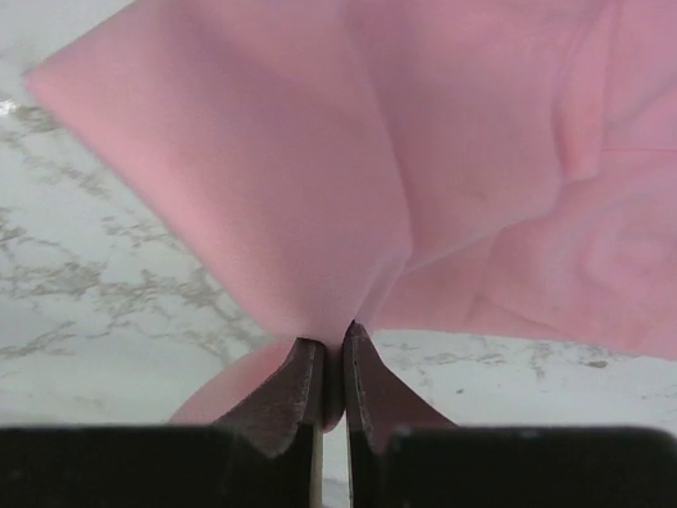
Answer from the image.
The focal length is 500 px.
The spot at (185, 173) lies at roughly 15.1 centimetres from the camera.
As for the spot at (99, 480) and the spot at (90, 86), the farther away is the spot at (90, 86).
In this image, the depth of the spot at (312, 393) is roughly 9.5 centimetres.
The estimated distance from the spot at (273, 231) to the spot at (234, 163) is 2.6 centimetres.
